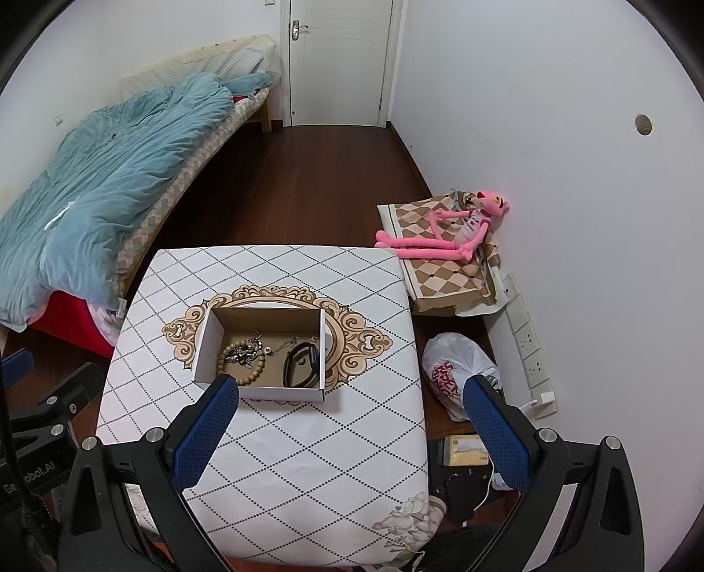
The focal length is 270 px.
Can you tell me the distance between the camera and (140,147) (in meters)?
0.629

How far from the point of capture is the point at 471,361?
728 millimetres

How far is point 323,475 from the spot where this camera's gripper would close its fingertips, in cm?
27.9

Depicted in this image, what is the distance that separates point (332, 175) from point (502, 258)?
3.871 ft

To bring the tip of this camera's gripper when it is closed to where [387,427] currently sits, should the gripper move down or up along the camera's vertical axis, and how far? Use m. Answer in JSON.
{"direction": "down", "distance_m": 0.150}

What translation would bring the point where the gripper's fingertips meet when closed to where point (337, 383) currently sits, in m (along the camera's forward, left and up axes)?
(0.268, 0.020, -0.090)

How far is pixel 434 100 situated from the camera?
113.8cm

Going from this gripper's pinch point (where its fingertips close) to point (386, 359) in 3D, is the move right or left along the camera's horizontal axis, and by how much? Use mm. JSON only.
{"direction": "right", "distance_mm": 58}

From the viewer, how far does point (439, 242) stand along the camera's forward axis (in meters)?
0.887

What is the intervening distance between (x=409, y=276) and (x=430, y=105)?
1122 mm

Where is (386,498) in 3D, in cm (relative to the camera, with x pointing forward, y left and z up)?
(29.8, -5.0, -27.4)

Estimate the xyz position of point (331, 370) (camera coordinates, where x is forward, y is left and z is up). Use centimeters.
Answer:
(40.8, 2.9, -10.9)

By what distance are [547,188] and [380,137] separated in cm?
185.7

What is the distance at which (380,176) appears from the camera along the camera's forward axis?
160.7cm

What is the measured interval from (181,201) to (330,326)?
4.945 feet

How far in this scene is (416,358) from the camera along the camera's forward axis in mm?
429

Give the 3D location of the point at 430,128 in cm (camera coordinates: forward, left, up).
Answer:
(125.4, -45.1, 95.9)

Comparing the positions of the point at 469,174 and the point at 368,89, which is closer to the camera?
the point at 469,174

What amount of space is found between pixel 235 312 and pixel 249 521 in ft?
1.032

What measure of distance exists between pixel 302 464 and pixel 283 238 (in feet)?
3.480

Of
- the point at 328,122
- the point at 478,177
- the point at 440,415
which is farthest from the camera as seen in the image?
the point at 328,122

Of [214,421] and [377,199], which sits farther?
[377,199]

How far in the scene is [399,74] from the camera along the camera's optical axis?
1.633 meters

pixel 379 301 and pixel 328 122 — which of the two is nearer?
pixel 379 301

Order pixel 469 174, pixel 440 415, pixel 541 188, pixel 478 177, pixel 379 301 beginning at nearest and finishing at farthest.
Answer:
pixel 379 301, pixel 541 188, pixel 440 415, pixel 478 177, pixel 469 174

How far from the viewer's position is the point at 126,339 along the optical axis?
394mm

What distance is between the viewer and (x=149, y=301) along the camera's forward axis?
449 mm
